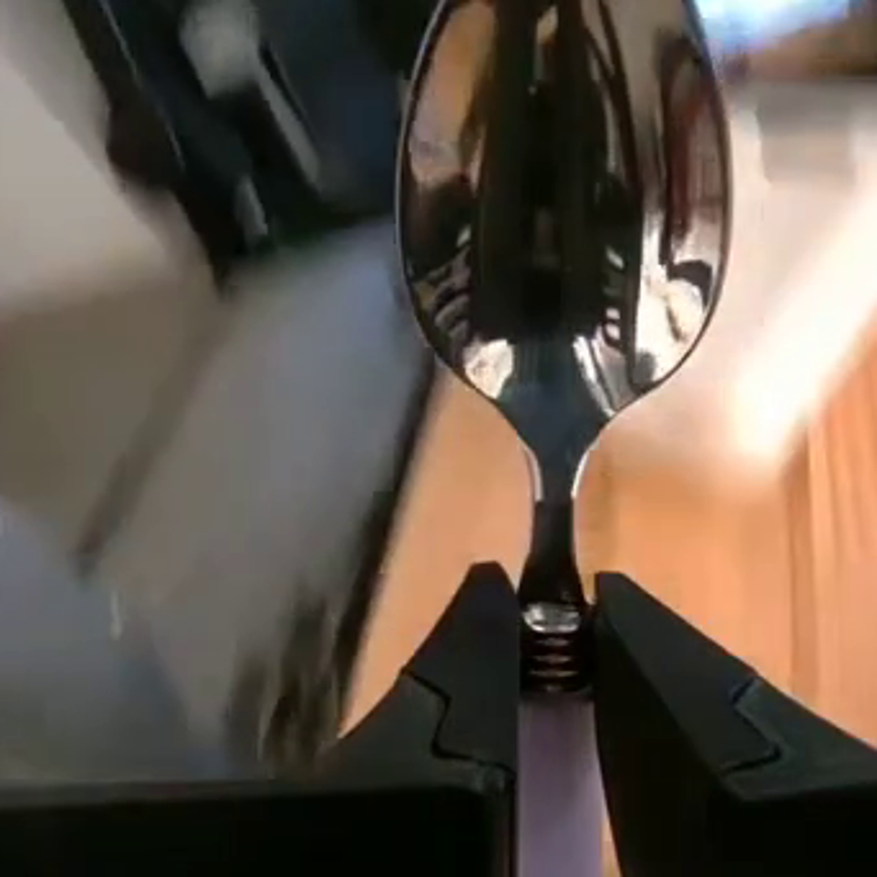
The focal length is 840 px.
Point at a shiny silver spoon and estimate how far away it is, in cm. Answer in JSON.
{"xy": [564, 137], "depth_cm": 9.9}
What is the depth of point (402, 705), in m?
0.068
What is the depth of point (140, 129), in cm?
65.1
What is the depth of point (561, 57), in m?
0.096
